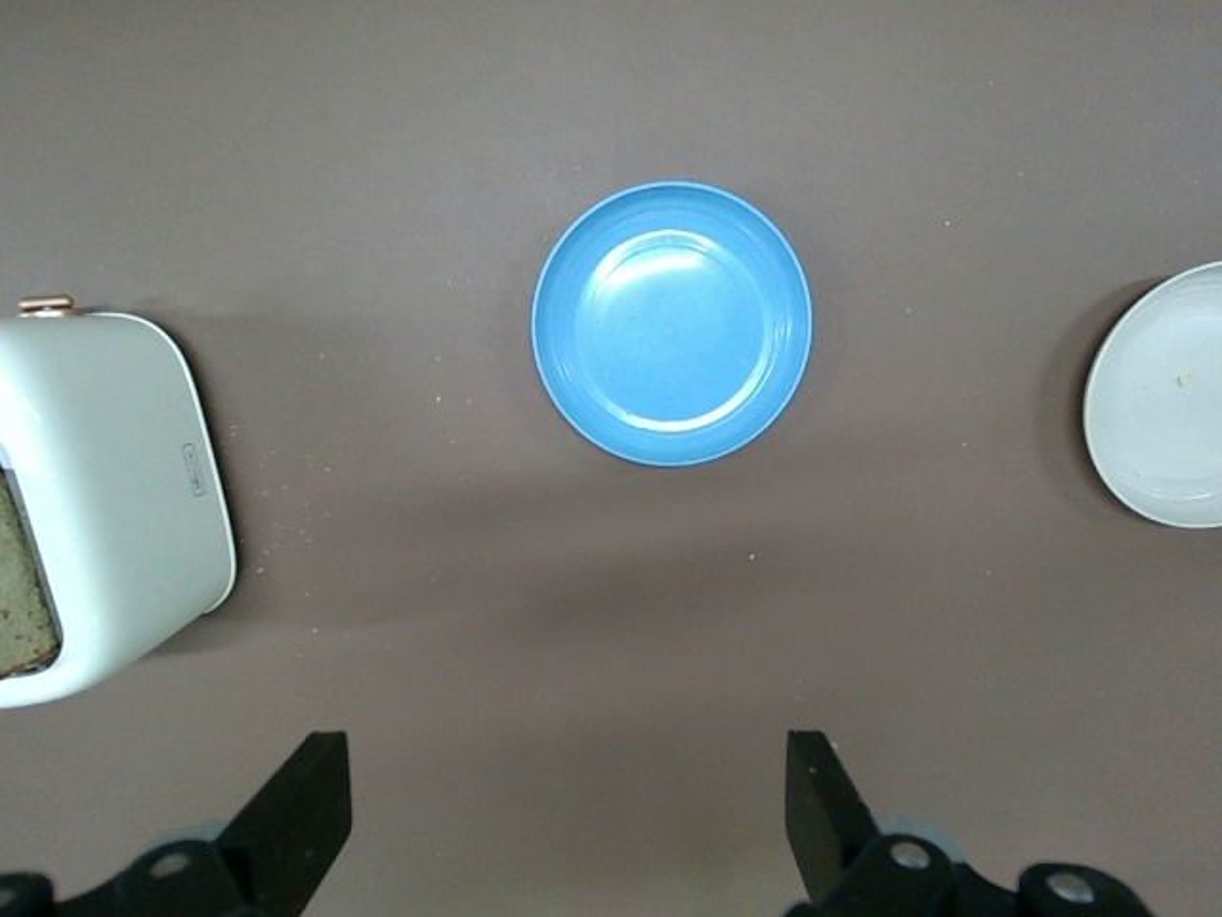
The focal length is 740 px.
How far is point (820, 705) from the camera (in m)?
0.607
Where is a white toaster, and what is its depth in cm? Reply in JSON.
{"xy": [107, 463], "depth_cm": 43.2}
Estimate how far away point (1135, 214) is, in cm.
53.3
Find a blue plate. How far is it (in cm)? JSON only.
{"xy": [673, 329], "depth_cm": 53.7}
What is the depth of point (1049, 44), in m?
0.510
